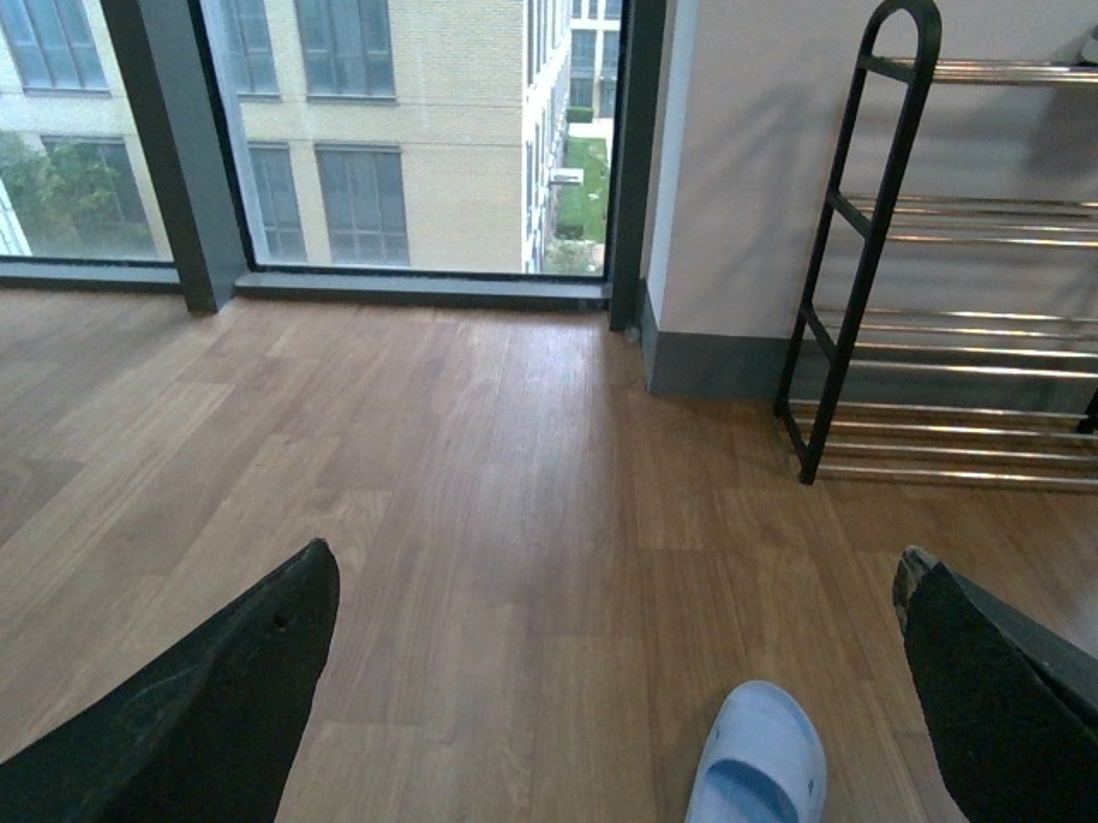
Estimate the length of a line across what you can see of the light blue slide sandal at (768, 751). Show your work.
True size ≈ 9.7 cm
Edges: (704, 751), (822, 751)
Size in the image = 822 - 704 = 118 px
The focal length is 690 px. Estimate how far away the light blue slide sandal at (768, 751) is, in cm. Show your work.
Distance = focal length · true size / size in the image = 690 · 9.7 / 118 = 56.7 cm
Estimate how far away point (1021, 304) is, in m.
1.02
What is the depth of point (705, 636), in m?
0.70
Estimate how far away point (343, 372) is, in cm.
118.8
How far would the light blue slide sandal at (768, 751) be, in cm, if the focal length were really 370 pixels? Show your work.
Distance = focal length · true size / size in the image = 370 · 9.7 / 118 = 30.4 cm
